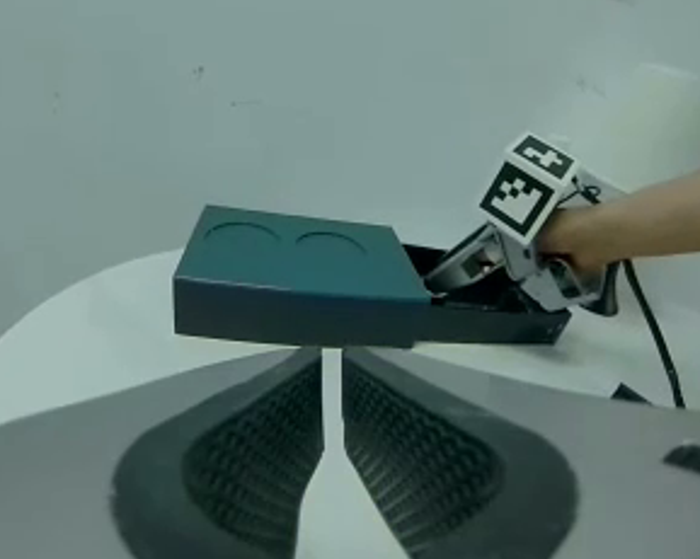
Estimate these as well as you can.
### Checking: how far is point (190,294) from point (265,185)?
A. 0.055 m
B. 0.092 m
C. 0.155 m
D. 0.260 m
D.

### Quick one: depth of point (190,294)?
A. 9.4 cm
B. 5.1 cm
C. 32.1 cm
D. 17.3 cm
C.

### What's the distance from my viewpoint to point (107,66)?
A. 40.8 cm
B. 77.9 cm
A.

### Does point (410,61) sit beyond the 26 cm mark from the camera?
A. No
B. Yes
B.

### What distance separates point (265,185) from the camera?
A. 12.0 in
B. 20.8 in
B.

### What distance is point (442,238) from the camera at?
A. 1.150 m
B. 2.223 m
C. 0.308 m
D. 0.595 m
D.

